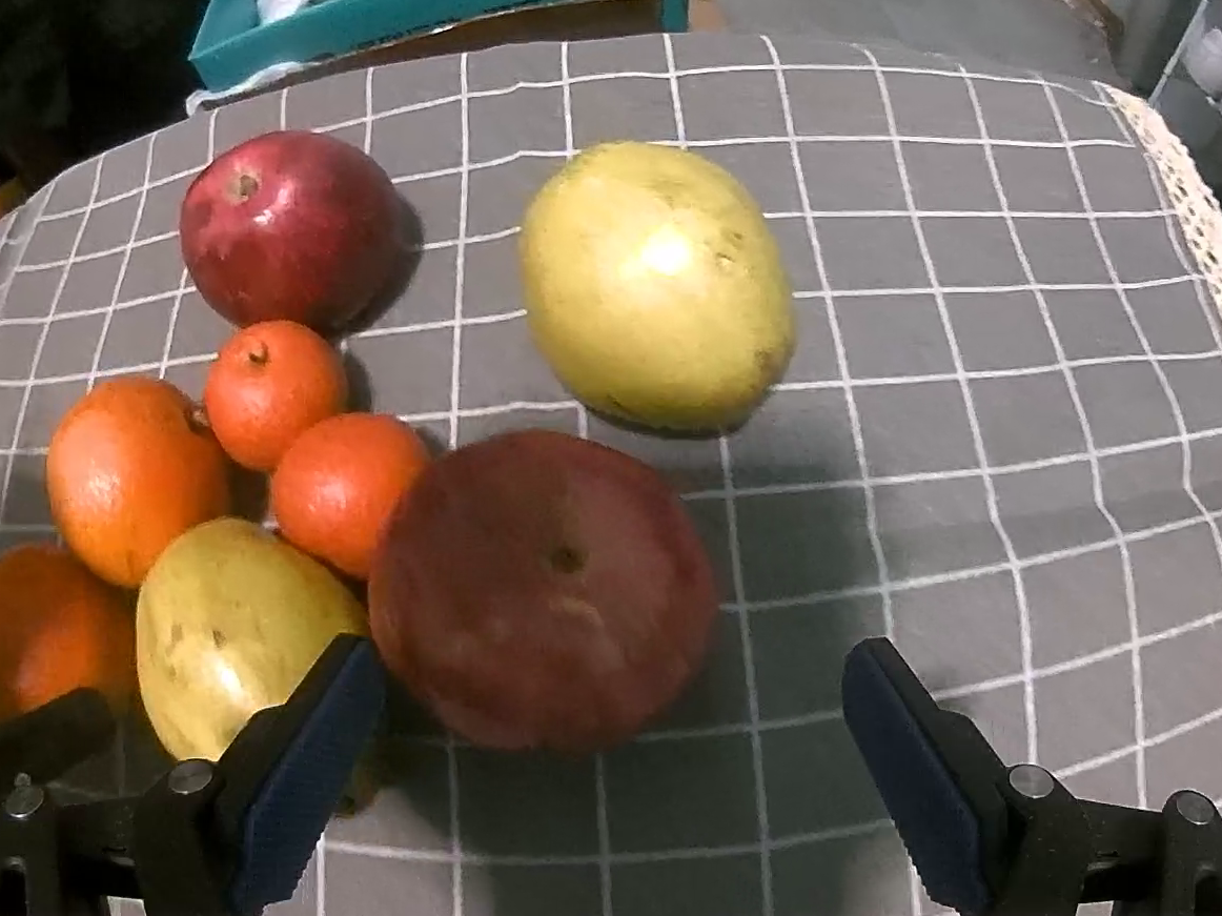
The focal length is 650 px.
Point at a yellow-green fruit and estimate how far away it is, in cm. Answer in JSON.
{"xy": [654, 280], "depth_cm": 14.1}
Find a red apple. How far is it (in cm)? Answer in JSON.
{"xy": [544, 589], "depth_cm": 11.7}
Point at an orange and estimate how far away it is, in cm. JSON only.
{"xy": [135, 470], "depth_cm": 13.7}
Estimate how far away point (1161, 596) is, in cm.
14.6
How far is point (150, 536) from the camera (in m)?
0.140
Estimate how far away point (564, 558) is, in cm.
12.0
